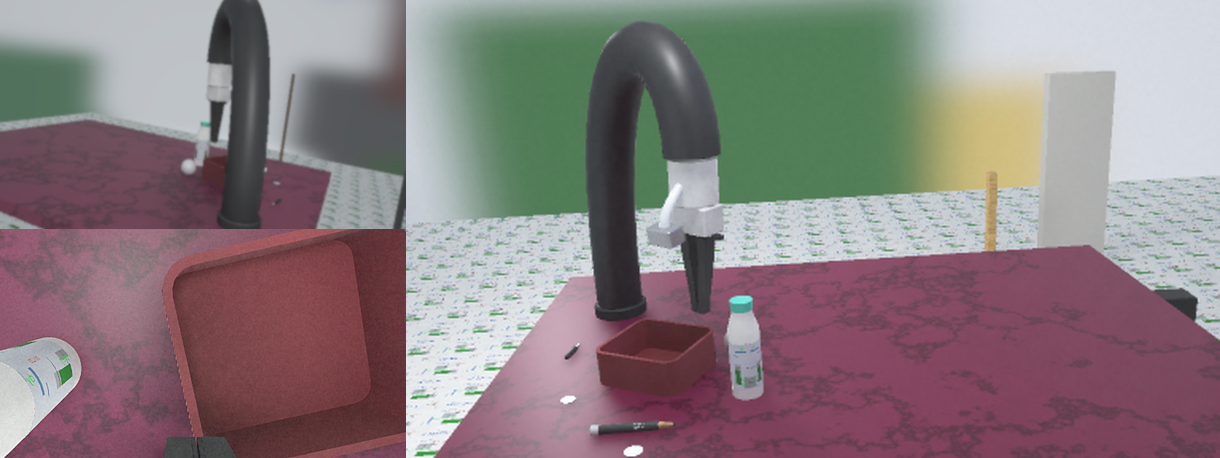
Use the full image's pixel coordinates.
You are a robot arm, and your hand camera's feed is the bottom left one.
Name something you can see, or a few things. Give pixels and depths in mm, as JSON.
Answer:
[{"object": "bin", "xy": [306, 341], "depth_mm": 225}]

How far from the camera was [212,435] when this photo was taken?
0.221 meters

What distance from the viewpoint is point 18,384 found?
12.2 centimetres

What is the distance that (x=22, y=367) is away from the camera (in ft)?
0.437

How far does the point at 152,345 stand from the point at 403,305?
0.151 metres

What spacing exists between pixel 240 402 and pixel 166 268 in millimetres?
106

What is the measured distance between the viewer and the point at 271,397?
8.95 inches

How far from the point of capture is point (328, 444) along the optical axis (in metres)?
0.189

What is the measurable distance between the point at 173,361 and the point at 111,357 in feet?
0.141

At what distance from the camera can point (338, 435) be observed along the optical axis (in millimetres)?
197

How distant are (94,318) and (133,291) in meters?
0.033

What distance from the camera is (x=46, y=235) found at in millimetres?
194

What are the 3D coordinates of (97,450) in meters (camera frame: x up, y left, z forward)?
(-0.078, 0.077, 0.219)

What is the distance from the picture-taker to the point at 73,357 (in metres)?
0.197

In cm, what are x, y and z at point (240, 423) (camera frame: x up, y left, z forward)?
(-5.7, -2.5, 22.7)
